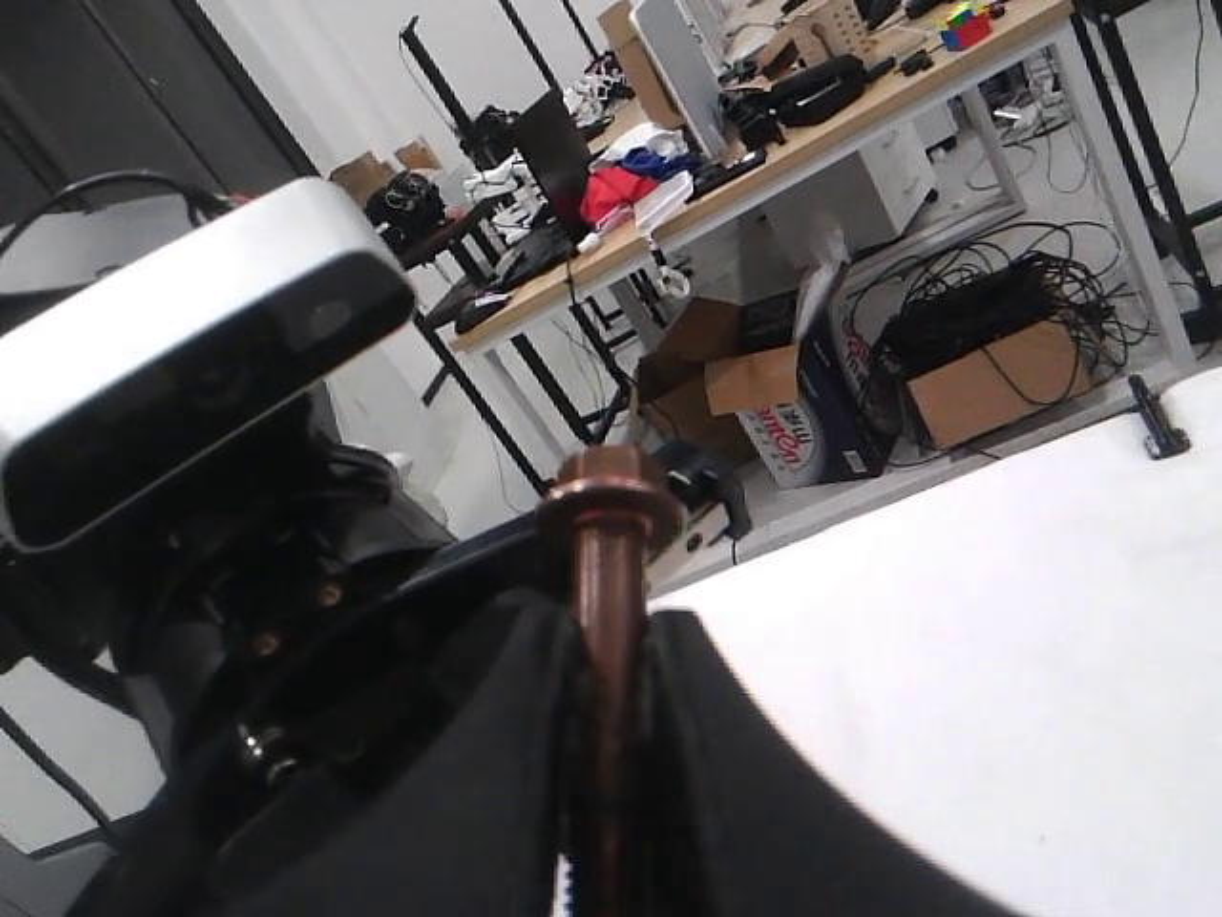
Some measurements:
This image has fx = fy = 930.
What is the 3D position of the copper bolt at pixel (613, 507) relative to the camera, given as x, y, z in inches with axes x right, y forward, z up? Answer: (0.0, 4.4, -0.4)
